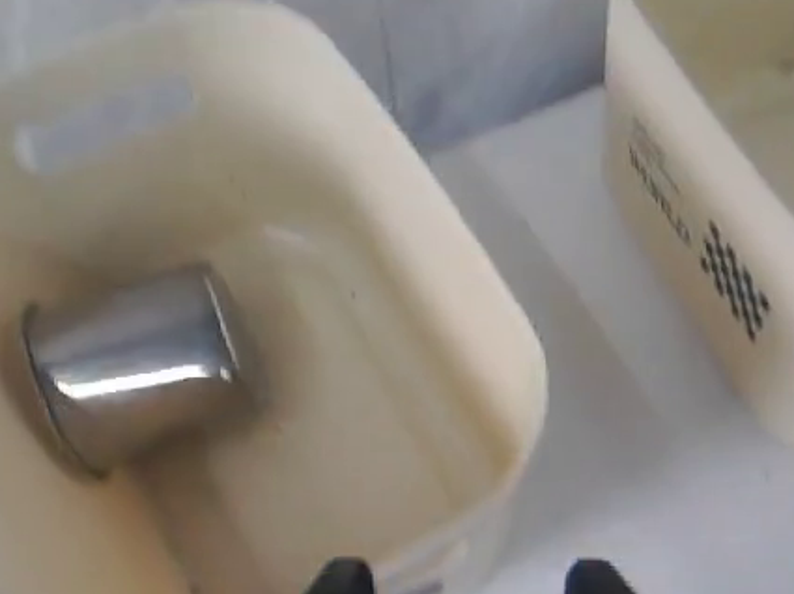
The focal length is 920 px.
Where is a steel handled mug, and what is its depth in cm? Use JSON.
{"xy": [150, 361], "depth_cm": 37.8}
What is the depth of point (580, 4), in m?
0.543
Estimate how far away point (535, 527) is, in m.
0.416
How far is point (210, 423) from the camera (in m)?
0.438
